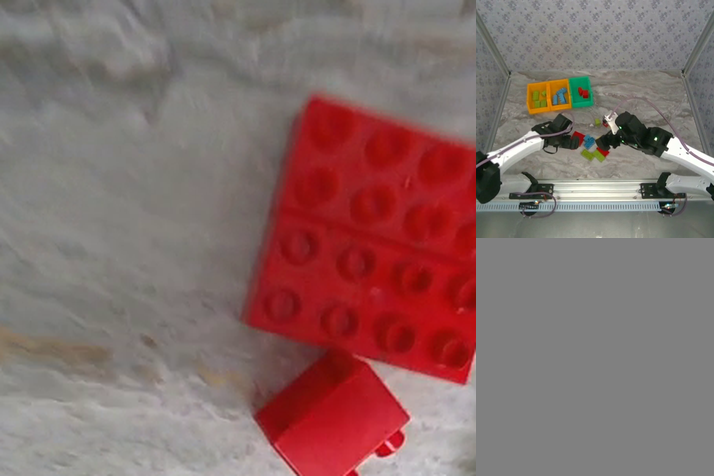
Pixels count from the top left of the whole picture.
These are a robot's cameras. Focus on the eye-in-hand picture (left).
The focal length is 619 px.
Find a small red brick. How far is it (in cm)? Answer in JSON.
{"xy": [332, 423], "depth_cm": 15.3}
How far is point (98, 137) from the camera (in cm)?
17.2
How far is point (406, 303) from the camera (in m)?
0.17
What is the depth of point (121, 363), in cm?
17.6
